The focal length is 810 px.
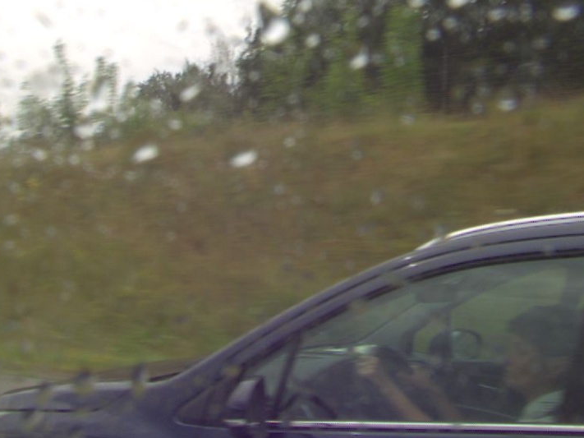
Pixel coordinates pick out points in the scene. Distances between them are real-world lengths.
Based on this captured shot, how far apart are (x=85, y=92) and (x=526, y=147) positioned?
1785 centimetres

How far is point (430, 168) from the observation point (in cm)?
1597

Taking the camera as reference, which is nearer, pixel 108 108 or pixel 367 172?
pixel 367 172

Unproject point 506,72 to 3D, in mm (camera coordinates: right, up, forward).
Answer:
(12752, 8384, 49419)

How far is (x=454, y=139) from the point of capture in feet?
55.4

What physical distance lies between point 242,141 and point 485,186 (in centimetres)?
696

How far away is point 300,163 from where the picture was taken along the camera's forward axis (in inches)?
705

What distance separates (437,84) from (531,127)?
36754mm

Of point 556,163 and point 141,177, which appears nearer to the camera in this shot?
point 556,163

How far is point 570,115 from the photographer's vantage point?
1578cm

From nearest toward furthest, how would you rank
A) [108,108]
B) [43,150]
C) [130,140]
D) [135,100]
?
[130,140], [43,150], [135,100], [108,108]

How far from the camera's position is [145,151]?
20876mm

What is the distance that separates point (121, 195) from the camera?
19346 mm

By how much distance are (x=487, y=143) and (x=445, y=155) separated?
0.84 meters

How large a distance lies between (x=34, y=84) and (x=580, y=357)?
27331 millimetres

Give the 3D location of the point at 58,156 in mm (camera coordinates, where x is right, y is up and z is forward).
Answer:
(-6773, 1744, 23072)

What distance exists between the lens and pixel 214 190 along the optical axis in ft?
59.6

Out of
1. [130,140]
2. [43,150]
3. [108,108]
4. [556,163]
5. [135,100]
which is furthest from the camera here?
[108,108]

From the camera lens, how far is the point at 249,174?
18245 mm

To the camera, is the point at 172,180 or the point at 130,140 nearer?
the point at 172,180

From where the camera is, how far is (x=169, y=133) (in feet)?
68.9

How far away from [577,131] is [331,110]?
723cm

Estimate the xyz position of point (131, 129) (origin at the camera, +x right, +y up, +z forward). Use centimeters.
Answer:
(-503, 268, 2491)
